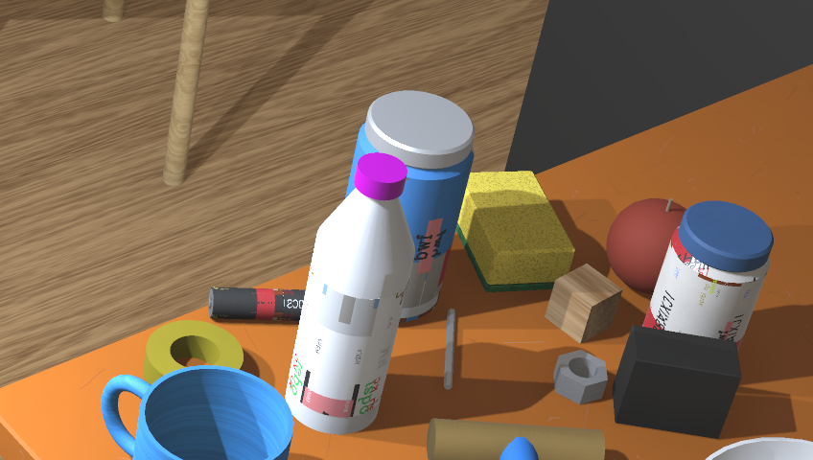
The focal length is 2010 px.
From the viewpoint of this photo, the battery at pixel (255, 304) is 133 cm away.
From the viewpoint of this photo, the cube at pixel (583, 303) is 138 cm away.
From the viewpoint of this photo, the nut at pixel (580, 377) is 134 cm away.
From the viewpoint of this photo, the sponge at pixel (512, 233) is 142 cm away.
